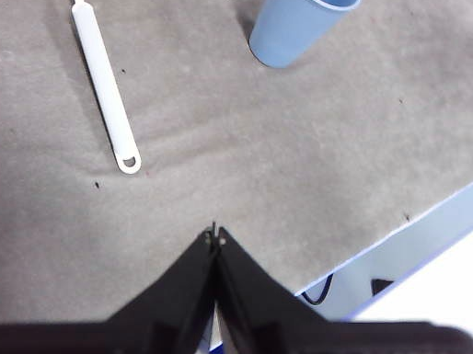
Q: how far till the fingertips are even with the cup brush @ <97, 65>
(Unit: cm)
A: Roughly 25.9 centimeters.
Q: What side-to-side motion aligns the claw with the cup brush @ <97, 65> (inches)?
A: Left by 4.1 inches.
